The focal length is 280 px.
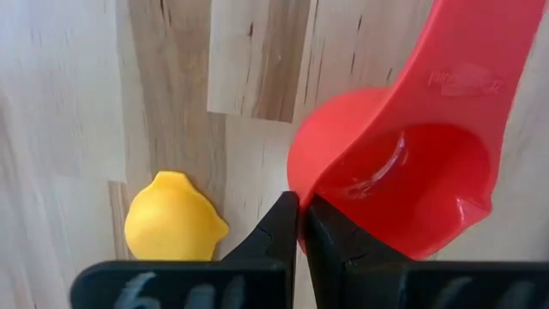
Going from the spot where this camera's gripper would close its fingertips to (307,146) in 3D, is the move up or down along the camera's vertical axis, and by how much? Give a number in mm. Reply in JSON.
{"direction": "up", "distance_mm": 23}

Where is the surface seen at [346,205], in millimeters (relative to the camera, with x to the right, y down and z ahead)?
(31, 22, 125)

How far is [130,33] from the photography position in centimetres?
13.2

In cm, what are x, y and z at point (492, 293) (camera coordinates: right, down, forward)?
(2.9, 1.8, 3.6)

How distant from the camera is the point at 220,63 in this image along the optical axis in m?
0.136

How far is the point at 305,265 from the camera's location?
7.11 inches

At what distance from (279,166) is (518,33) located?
0.361ft

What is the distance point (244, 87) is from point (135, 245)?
105 millimetres

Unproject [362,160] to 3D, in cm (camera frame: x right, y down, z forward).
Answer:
(3.9, 0.2, 12.6)

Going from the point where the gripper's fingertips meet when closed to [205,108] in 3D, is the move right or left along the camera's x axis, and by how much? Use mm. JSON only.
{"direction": "left", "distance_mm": 47}

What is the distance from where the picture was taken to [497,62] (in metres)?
0.085

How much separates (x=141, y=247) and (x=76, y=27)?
0.115 m

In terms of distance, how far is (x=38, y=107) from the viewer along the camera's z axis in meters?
0.146

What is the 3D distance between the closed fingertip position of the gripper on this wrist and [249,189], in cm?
5.7

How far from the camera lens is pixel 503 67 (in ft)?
0.283

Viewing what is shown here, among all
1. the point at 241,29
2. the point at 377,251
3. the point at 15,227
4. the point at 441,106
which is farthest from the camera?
the point at 15,227

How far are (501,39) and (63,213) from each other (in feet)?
0.748

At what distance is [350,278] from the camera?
0.057 metres

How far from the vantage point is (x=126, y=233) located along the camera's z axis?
0.501 feet

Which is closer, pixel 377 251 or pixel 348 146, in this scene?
pixel 377 251

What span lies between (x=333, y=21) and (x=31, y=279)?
0.251 metres

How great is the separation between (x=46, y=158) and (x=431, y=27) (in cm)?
19.5

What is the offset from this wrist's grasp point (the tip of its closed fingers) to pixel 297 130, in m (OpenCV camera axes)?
(0.001, -0.033, 0.037)

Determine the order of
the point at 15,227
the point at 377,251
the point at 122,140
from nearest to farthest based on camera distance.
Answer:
the point at 377,251 → the point at 122,140 → the point at 15,227

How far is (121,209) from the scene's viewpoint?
0.548 feet

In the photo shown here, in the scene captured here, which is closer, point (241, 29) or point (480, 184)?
point (480, 184)
